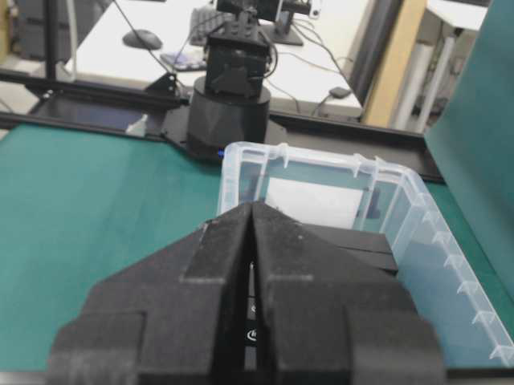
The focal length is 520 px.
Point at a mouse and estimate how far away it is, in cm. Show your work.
Position in the image: (150, 39)
Edge pixels: (123, 36), (160, 41)
Span in pixels = √((160 − 123)² + (41 − 36)²) = 37 px
Physical span ≈ 9.4 cm
Distance = focal length × physical span ÷ span in pixels = 520 × 9.4 ÷ 37 = 132.1 cm
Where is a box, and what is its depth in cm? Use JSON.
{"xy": [388, 200], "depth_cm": 50.4}
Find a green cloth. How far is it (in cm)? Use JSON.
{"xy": [470, 142], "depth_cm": 80.8}
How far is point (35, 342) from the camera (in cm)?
45.2
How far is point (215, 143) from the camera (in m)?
0.78
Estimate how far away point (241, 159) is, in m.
0.49
